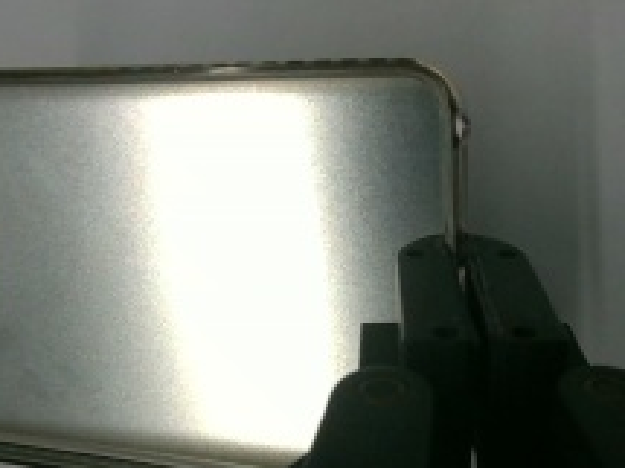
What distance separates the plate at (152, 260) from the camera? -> 11.9 cm
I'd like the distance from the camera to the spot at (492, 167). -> 14.3 cm
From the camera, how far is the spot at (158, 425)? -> 12.4 cm
